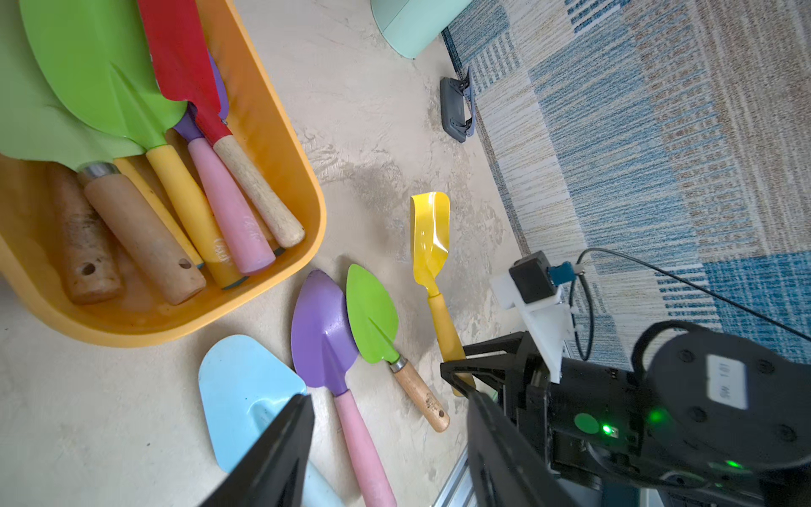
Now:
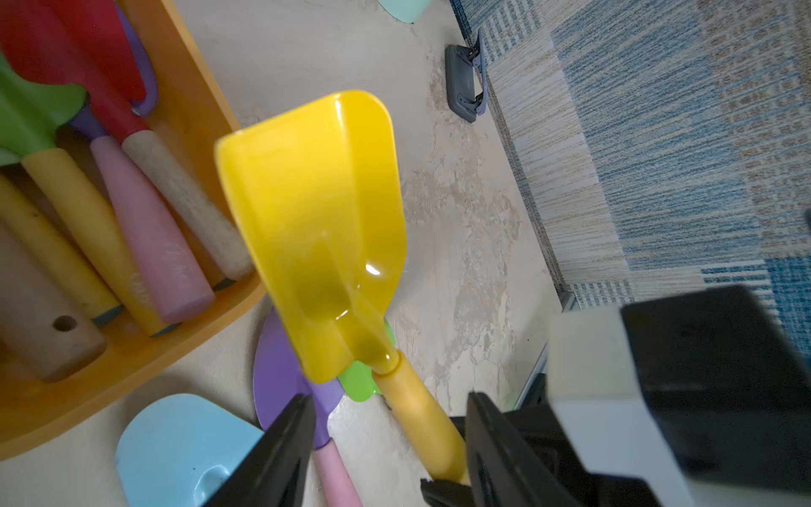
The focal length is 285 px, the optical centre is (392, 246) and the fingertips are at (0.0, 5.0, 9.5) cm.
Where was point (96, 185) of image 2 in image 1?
[192, 173]
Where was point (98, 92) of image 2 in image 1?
[200, 106]
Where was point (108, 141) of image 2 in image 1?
[203, 142]
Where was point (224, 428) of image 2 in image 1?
[269, 368]
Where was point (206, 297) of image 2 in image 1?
[270, 257]
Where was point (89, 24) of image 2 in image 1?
[193, 58]
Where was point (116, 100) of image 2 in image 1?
[211, 113]
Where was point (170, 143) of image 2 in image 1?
[242, 146]
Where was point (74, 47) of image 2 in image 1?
[185, 74]
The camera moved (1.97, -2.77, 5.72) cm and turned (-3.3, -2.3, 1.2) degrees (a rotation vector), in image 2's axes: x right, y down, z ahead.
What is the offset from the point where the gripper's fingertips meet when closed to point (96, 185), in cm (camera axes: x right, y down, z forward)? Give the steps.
Same point in image 1: (192, 173)
Lens distortion: small
Without the rotation = (192, 173) rotated by (3.3, 2.3, -1.2) degrees = (204, 162)
Disparity in x = 204 - 96 = 108 px
Pixels from centre = 204 - 392 = -188 px
Depth = (focal length * move right - pixels from centre * move ahead) / disparity = (285 * 1.97 - (-188) * 5.72) / 108 = (561.45 - (-1075.36)) / 108 = 1636.81 / 108 = 15.2 cm
Right of the camera ≈ -15.8 cm
Down from the camera ≈ -3.1 cm
From the fingertips = (right, down, depth) - fingertips = (-15.8, -3.1, 15.2) - (0.0, 5.0, 9.5) = (-15.8, -8.1, 5.7) cm
Is that point where the fingertips would close? no
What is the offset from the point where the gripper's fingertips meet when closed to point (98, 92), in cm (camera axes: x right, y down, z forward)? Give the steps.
Same point in image 1: (200, 106)
Lens distortion: small
Without the rotation = (200, 106) rotated by (3.3, 2.3, -1.2) degrees = (208, 93)
Disparity in x = 208 - 98 = 110 px
Pixels from centre = 208 - 392 = -184 px
Depth = (focal length * move right - pixels from centre * move ahead) / disparity = (285 * 1.97 - (-184) * 5.72) / 110 = (561.45 - (-1052.48)) / 110 = 1613.93 / 110 = 14.7 cm
Right of the camera ≈ -15.2 cm
Down from the camera ≈ -7.5 cm
From the fingertips = (right, down, depth) - fingertips = (-15.2, -7.5, 14.7) - (0.0, 5.0, 9.5) = (-15.2, -12.5, 5.2) cm
Is that point where the fingertips would close? no
